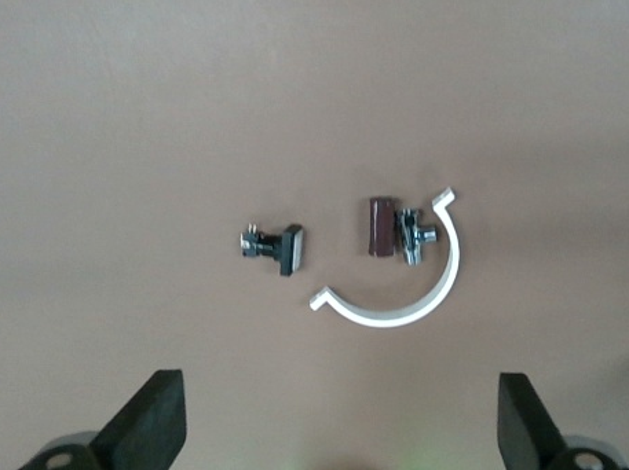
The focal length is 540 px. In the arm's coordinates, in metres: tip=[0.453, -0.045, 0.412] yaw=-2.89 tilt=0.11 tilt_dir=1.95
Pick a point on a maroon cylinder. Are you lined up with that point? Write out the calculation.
Maroon cylinder: at (380, 205)
Going straight down, the gripper lands at: (359, 184)
Error right in the image ≈ 0.022 m
Error up in the image ≈ -0.020 m
Image right, in the arm's axes = (cos(yaw), sin(yaw)) = (cos(-2.89), sin(-2.89)) = (-0.969, -0.249)
Image up, in the arm's axes = (-sin(yaw), cos(yaw)) = (0.249, -0.969)
Move = error right × image right + error up × image up = 0.022 × (-0.969, -0.249) + (-0.020) × (0.249, -0.969) = (-0.026, 0.014) m
Target = tip + move = (0.453, -0.045) + (-0.026, 0.014) = (0.427, -0.031) m
Distance to move = √((-0.026)² + 0.014²) = 0.030 m
Lined up (within 0.02 m)? 0.030 ≥ 0.02, so no
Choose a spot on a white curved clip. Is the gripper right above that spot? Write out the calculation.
White curved clip: at (368, 318)
Going straight down, the gripper lands at: (359, 184)
Error right in the image ≈ 0.005 m
Error up in the image ≈ -0.148 m
Image right, in the arm's axes = (cos(yaw), sin(yaw)) = (cos(-2.89), sin(-2.89)) = (-0.969, -0.249)
Image up, in the arm's axes = (-sin(yaw), cos(yaw)) = (0.249, -0.969)
Move = error right × image right + error up × image up = 0.005 × (-0.969, -0.249) + (-0.148) × (0.249, -0.969) = (-0.042, 0.142) m
Target = tip + move = (0.453, -0.045) + (-0.042, 0.142) = (0.411, 0.097) m
Distance to move = √((-0.042)² + 0.142²) = 0.148 m
Lined up (within 0.02 m)? 0.148 ≥ 0.02, so no
